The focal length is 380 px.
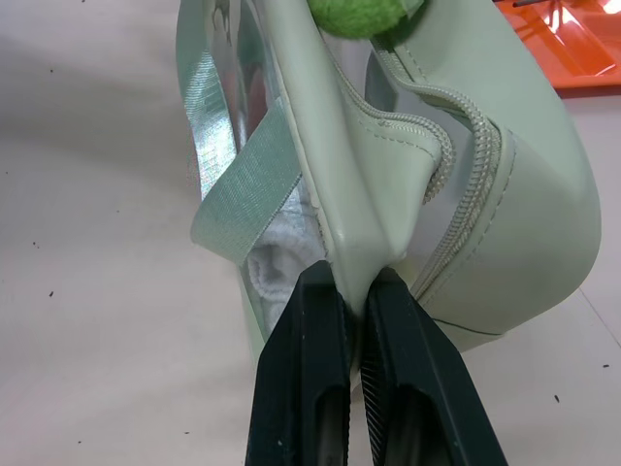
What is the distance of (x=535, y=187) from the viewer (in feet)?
0.279

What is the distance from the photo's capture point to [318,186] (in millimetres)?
74

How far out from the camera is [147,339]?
0.653 ft

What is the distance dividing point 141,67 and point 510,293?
30.3 cm

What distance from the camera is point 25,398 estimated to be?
17.8 centimetres

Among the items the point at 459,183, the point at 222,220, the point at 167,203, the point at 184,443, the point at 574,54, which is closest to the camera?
the point at 459,183

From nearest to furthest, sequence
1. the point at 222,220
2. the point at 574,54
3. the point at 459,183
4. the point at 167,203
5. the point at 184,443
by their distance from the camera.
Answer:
the point at 459,183 < the point at 222,220 < the point at 184,443 < the point at 167,203 < the point at 574,54

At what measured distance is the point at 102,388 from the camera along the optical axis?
185 millimetres

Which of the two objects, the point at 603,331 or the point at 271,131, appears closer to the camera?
the point at 271,131

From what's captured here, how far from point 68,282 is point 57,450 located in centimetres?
8.1

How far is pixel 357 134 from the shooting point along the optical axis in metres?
0.091

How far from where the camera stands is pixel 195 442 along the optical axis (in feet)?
0.592

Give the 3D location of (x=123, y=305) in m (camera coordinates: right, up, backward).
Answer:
(-0.099, -0.038, -0.206)

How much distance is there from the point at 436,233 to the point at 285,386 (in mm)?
49

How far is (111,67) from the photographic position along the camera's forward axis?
290 mm

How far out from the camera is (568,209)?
88 mm

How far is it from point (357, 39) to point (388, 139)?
4.2 centimetres

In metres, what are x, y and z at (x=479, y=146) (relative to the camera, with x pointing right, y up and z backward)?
(0.036, 0.018, -0.080)

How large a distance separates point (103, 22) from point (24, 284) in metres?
0.232

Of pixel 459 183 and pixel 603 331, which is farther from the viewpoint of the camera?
pixel 603 331

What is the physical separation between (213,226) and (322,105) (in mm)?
59

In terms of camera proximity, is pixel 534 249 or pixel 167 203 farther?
pixel 167 203

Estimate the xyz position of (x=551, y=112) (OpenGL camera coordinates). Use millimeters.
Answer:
(59, 29, -92)
